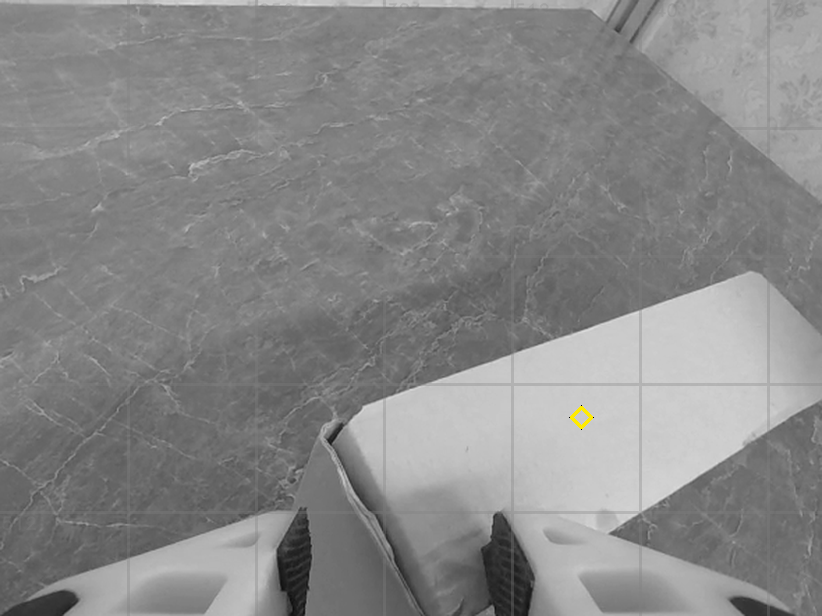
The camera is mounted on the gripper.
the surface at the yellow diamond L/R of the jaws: right
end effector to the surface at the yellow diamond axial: 0.030 m
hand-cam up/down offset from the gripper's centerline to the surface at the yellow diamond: 0.004 m up
